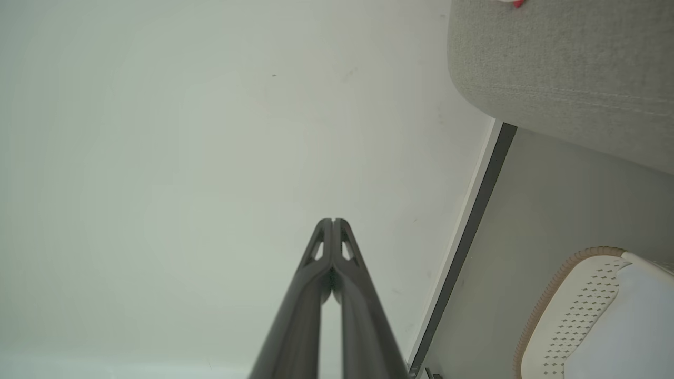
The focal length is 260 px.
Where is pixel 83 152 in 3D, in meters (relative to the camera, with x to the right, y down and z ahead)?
(-0.603, -0.136, 0.591)

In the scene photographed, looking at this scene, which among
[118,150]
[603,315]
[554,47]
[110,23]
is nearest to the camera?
[554,47]

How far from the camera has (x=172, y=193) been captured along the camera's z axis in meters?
0.657

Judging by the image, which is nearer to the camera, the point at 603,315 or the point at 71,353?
the point at 603,315

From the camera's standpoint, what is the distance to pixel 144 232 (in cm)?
70.0

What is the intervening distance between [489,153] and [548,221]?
0.211m

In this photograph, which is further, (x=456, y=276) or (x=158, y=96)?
(x=456, y=276)

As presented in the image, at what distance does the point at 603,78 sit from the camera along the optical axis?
14.7cm

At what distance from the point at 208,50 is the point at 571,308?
791mm

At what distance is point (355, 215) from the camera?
71.2 cm

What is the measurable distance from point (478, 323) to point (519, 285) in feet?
0.666

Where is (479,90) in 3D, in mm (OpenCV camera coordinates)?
(166, -136, 287)

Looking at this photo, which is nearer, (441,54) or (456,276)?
(441,54)

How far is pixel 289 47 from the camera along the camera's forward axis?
0.527 metres

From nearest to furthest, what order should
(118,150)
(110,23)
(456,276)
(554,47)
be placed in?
1. (554,47)
2. (110,23)
3. (118,150)
4. (456,276)

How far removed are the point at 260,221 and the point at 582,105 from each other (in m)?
0.667

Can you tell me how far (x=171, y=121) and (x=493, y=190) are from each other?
2.744 ft

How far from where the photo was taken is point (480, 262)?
2.451ft

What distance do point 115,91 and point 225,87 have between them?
0.240m

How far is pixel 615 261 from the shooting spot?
0.289 m

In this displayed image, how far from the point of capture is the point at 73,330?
848mm

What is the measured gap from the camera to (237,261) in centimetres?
76.3

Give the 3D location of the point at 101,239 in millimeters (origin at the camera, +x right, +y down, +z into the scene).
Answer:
(-652, 85, 698)
